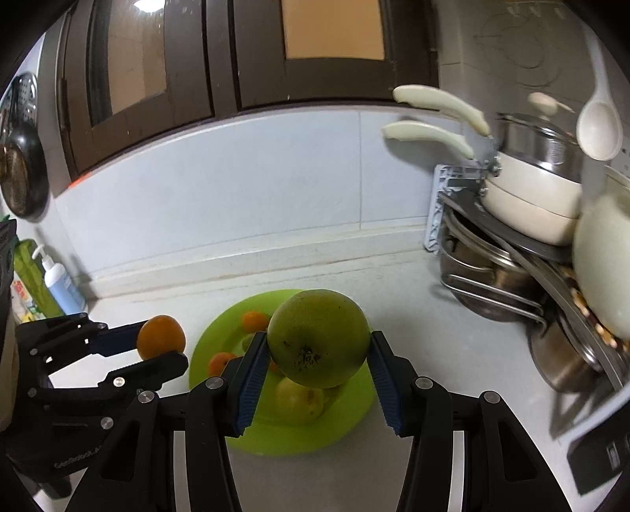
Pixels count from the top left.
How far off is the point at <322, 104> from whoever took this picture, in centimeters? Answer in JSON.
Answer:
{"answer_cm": 32.1}
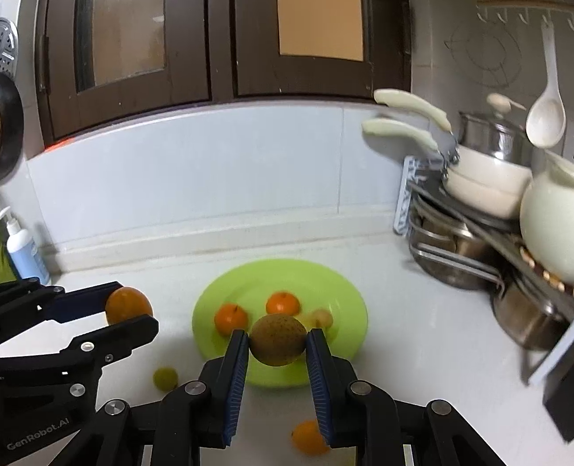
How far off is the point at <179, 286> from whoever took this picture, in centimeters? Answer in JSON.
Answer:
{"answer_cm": 40.0}
